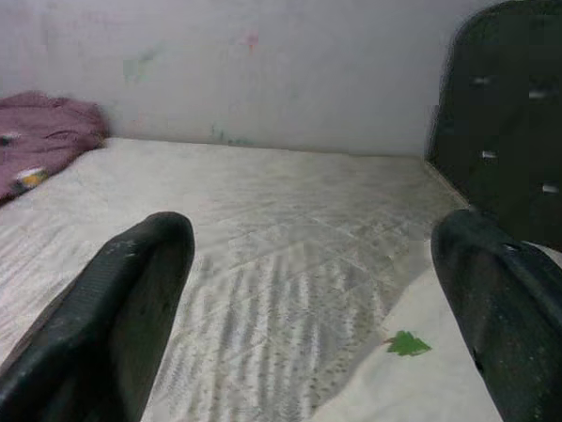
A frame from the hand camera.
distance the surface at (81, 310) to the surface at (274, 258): 0.767 m
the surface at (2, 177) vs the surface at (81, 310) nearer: the surface at (81, 310)
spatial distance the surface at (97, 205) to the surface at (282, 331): 0.623 m
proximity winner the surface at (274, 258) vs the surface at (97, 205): the surface at (274, 258)
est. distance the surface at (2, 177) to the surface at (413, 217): 1.113 m
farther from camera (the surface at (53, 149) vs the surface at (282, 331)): the surface at (53, 149)
